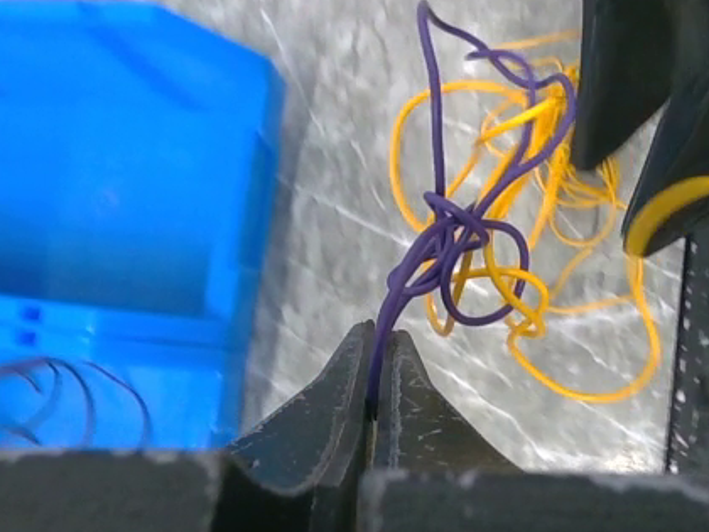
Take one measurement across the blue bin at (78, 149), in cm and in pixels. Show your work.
Physical size ≈ 16.2 cm
Opposite edges: (61, 358), (80, 0)
Apparent size = √((80 − 61)² + (358 − 0)²) = 359 px
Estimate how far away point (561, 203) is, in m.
0.37
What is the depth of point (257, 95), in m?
0.34
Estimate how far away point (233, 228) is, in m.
0.33
